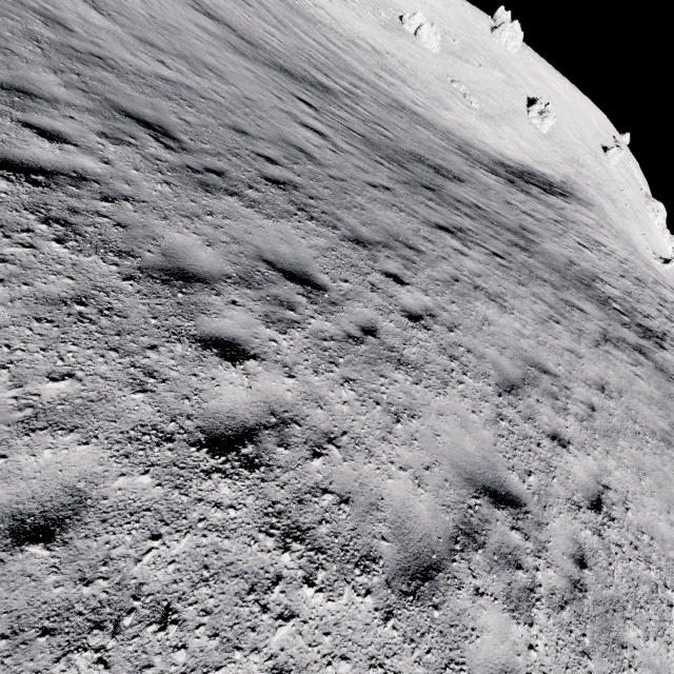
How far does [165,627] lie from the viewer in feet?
7.00

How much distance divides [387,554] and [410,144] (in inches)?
794

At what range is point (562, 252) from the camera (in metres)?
17.2

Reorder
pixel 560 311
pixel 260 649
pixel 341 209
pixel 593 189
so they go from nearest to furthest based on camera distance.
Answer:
pixel 260 649
pixel 341 209
pixel 560 311
pixel 593 189

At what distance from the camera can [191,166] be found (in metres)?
5.88

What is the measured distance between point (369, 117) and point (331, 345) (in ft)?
58.6

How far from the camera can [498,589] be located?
3.54 m

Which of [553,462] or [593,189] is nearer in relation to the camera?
[553,462]

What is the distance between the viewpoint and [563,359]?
8.37 m

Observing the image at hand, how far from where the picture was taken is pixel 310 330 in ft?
15.1

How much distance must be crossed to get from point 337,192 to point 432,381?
18.3ft

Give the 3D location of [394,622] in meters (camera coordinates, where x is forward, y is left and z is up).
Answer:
(2.83, -0.48, -2.40)

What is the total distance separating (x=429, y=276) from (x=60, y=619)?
744cm

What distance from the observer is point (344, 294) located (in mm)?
5586

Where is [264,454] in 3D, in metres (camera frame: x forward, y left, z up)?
(3.18, 0.68, -1.11)

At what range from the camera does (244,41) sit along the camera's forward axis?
1468cm

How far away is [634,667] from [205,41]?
711 inches

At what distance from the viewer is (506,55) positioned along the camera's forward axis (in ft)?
214

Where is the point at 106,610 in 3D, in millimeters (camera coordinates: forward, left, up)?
(2080, 1420, -1687)

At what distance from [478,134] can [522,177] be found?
1368 cm

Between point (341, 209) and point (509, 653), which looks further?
point (341, 209)

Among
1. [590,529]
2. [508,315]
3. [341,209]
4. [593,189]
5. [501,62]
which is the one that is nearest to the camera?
[590,529]

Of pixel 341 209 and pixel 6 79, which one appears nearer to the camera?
pixel 6 79
